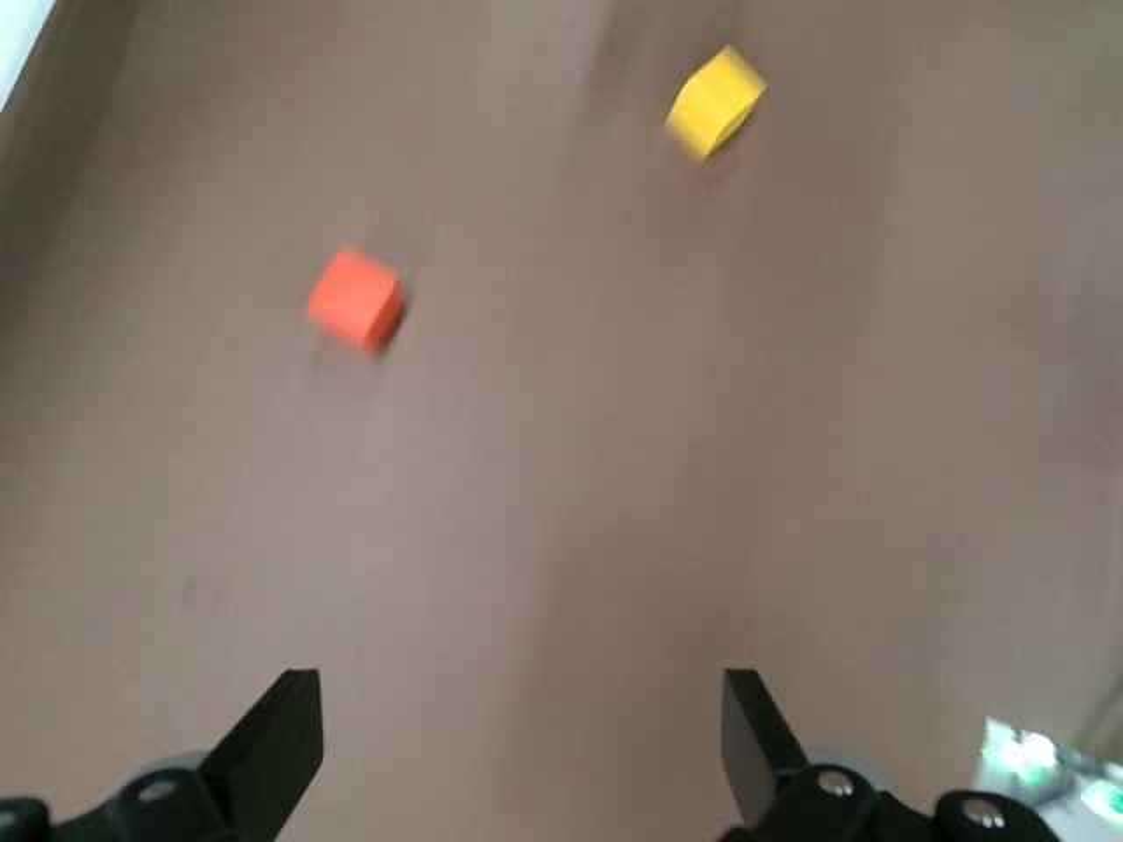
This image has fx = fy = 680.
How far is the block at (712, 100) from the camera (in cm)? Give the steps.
Actual size ≈ 5.8 cm
Edges: (690, 78), (738, 126)
Apparent size = √((738 - 690)² + (126 - 78)²) = 68 px
Distance from the camera = focal length × actual size / apparent size = 680 × 5.8 / 68 = 58.0 cm
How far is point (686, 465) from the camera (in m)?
0.57
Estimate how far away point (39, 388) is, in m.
0.51
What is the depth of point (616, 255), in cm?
59.0
